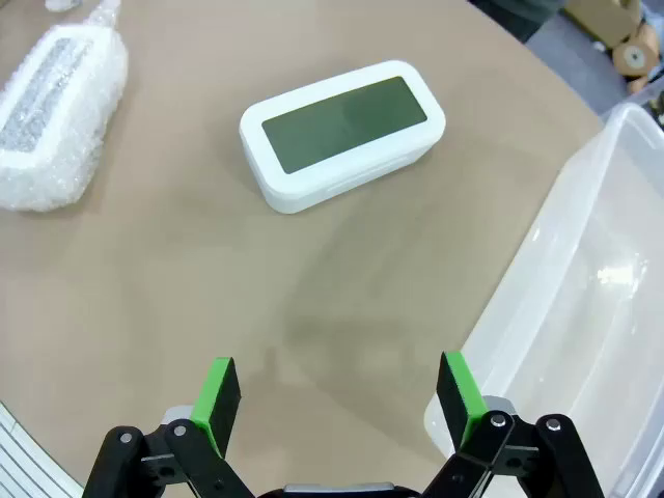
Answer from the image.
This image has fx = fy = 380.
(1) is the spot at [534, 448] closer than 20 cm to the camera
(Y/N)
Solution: Y
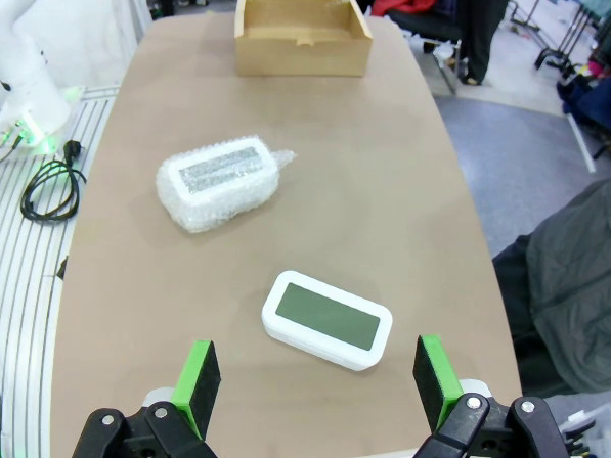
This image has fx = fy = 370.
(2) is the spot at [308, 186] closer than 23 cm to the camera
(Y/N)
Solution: N
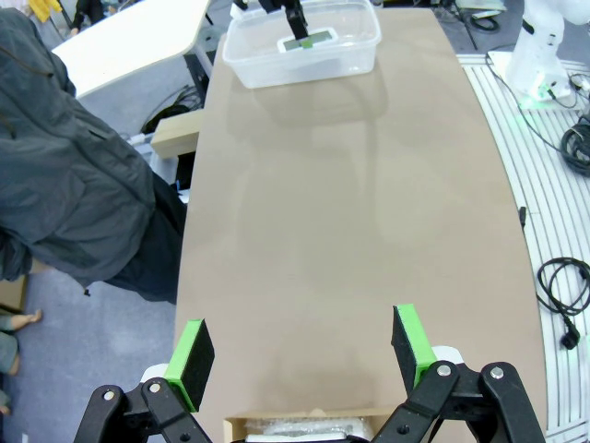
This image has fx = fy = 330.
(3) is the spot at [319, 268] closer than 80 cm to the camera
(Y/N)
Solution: Y
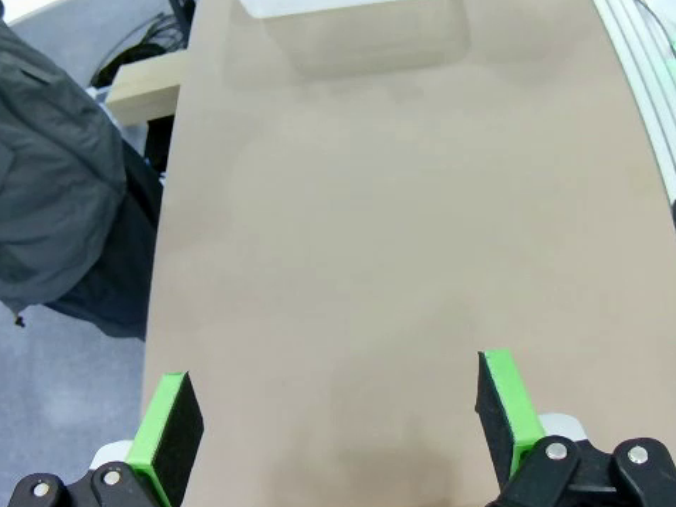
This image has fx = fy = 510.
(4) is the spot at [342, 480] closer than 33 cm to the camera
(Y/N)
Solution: N
